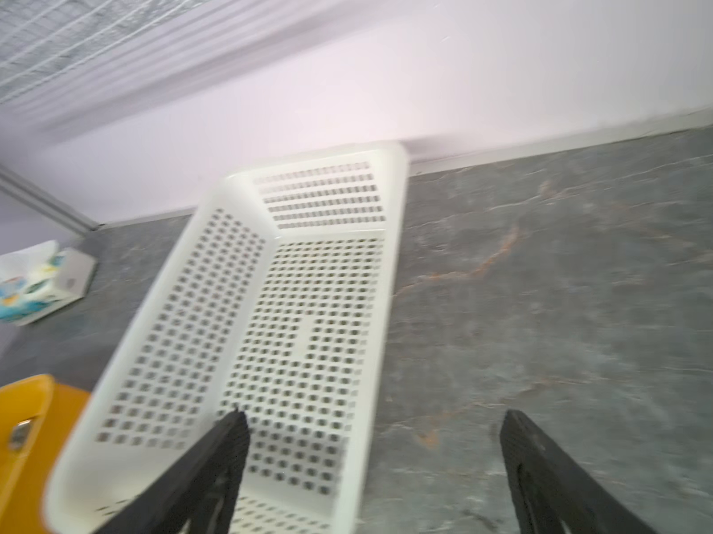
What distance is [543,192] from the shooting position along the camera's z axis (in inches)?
12.90

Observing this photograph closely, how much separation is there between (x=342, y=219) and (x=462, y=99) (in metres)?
0.204

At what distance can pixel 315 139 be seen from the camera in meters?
0.436

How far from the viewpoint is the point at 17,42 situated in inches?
15.29

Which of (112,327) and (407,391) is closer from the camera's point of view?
(407,391)

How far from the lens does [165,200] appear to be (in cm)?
61.8

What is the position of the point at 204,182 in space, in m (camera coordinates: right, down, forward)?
(-0.273, -0.145, 0.556)

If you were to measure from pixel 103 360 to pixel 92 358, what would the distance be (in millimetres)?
29

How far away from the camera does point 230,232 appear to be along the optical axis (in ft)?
1.317

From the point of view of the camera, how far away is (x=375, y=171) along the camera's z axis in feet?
1.081

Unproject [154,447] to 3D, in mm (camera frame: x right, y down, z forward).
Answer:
(-196, 165, 312)

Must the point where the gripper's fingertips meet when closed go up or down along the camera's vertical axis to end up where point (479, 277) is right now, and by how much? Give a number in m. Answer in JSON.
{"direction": "up", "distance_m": 0.038}

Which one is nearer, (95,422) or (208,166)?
(95,422)

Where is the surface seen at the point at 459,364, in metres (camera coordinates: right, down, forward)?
(0.095, 0.083, 0.272)

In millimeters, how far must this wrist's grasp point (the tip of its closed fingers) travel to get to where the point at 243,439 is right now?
42

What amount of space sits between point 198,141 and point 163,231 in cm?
20.8

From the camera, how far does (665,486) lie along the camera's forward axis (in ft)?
0.630

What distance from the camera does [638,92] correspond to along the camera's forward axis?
311mm

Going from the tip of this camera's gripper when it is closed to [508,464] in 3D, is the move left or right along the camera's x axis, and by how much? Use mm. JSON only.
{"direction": "right", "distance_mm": 40}

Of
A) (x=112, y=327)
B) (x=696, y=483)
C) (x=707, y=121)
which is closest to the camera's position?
(x=696, y=483)

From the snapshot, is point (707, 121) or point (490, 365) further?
point (707, 121)

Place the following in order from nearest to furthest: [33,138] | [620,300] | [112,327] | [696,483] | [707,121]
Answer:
1. [696,483]
2. [620,300]
3. [707,121]
4. [112,327]
5. [33,138]

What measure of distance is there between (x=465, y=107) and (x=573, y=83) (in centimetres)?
11.7

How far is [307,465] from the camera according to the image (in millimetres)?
288

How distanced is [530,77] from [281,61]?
290mm

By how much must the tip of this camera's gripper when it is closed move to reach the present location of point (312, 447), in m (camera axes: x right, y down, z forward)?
(-0.046, 0.114, 0.201)

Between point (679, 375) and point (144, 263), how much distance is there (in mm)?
726
